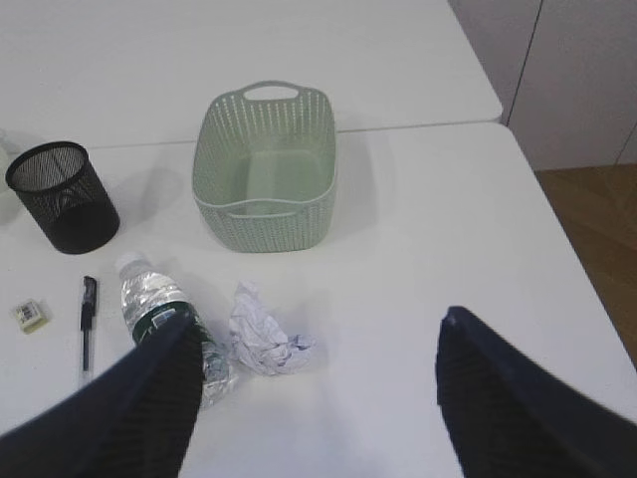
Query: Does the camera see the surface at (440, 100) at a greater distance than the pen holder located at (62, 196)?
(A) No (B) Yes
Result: (B)
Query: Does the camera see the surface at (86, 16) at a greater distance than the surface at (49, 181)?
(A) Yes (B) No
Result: (A)
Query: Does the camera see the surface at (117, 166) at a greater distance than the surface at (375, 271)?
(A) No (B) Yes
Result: (B)
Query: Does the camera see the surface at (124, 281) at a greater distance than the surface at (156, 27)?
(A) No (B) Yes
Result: (A)
